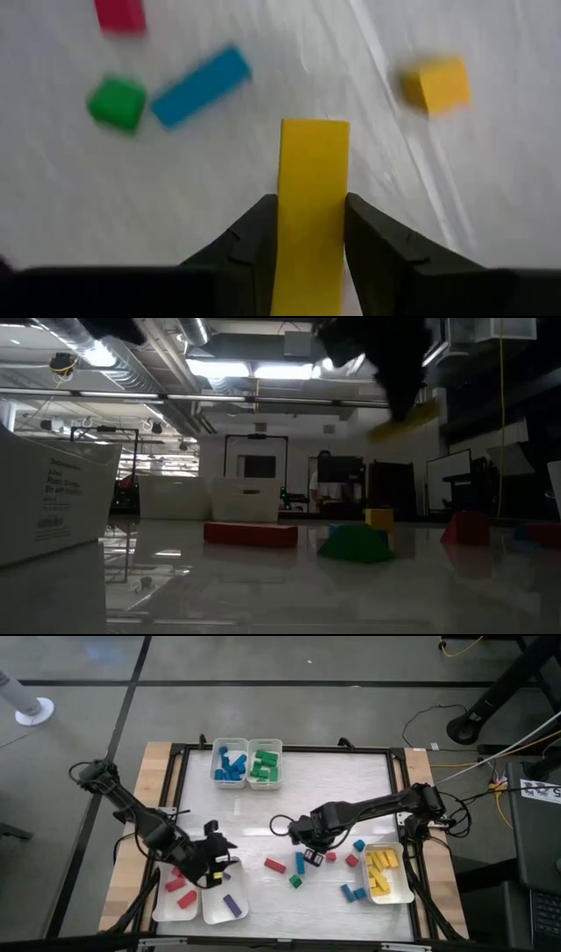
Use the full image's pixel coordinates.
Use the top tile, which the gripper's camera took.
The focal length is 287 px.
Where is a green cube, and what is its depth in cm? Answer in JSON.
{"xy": [116, 102], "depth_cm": 19.9}
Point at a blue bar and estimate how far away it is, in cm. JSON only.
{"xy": [201, 84], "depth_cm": 19.5}
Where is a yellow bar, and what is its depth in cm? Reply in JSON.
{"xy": [313, 166], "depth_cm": 9.9}
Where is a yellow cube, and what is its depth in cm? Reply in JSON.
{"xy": [437, 84], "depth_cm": 18.1}
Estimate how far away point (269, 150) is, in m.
0.227
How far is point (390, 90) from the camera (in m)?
0.212
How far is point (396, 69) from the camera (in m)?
0.207
